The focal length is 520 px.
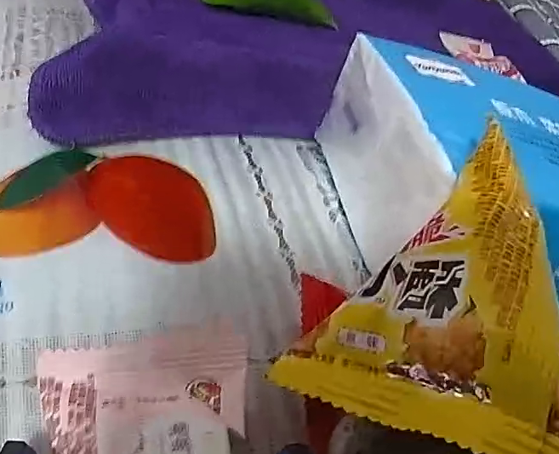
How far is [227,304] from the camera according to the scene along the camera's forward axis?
0.514ft

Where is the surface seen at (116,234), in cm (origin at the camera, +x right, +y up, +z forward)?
(-5.2, -0.2, 16.1)

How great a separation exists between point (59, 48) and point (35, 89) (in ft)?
0.231

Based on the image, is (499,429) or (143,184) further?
(143,184)

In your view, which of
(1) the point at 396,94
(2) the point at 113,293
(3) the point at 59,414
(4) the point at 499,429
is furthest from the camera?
(1) the point at 396,94

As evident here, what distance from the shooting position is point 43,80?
0.170 m

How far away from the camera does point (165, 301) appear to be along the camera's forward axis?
150 mm

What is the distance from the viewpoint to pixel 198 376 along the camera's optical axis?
0.113m

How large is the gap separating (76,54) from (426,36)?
285 mm

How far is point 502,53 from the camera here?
387 mm

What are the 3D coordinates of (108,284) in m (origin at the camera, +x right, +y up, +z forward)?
(-0.050, -0.016, 0.148)

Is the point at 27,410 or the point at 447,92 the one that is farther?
the point at 447,92

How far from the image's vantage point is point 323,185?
0.690ft

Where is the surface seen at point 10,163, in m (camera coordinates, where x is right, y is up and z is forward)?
(-0.094, 0.026, 0.169)

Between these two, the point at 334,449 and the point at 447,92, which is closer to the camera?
the point at 334,449

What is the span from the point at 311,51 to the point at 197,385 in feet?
0.748

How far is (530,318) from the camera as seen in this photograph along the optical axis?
92 millimetres

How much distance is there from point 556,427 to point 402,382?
33mm

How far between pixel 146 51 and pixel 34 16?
12.0 centimetres

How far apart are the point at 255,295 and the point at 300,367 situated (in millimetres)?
50

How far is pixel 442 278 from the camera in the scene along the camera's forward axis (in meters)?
0.108

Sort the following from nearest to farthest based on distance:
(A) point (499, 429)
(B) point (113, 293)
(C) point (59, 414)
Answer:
(A) point (499, 429) < (C) point (59, 414) < (B) point (113, 293)

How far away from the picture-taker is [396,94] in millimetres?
169
